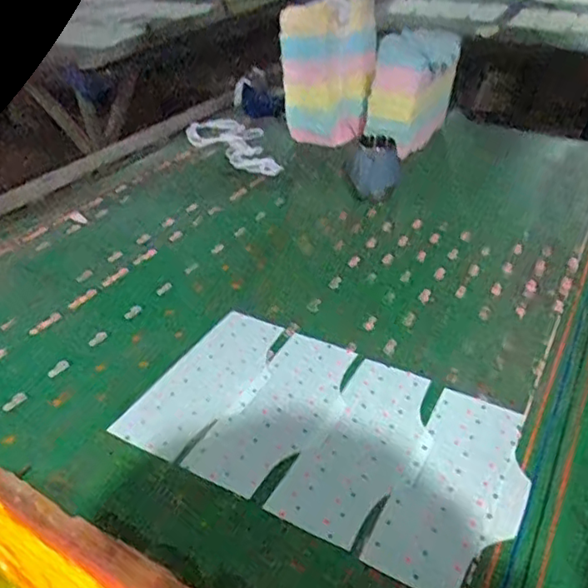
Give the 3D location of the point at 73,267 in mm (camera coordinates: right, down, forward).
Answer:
(-411, -49, 1114)

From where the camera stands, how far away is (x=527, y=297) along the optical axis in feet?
3.193

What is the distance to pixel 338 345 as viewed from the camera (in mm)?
893

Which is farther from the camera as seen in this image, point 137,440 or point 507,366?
point 507,366

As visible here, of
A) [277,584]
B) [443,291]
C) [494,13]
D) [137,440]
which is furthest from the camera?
[494,13]

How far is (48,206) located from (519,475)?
3.622 ft

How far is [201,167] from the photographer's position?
58.34 inches

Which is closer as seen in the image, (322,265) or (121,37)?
(322,265)

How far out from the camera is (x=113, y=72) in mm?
2348

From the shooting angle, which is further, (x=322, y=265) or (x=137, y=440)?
(x=322, y=265)

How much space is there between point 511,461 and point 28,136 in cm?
228.8

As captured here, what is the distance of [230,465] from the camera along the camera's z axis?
0.720m

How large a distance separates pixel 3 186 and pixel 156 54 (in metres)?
0.843

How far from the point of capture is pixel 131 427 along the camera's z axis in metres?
0.775

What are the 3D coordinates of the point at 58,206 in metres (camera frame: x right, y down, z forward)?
(-0.526, -0.195, 1.331)

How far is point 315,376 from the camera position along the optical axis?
0.840 meters

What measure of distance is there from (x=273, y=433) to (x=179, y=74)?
2036 mm

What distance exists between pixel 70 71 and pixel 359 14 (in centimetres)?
135.0

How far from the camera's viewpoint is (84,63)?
7.542 ft

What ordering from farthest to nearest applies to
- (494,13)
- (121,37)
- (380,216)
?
(121,37) > (494,13) > (380,216)

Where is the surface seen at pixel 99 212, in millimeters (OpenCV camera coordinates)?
(-431, -180, 1317)

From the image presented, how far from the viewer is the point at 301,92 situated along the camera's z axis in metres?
1.522

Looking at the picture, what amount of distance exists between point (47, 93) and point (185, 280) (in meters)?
1.583
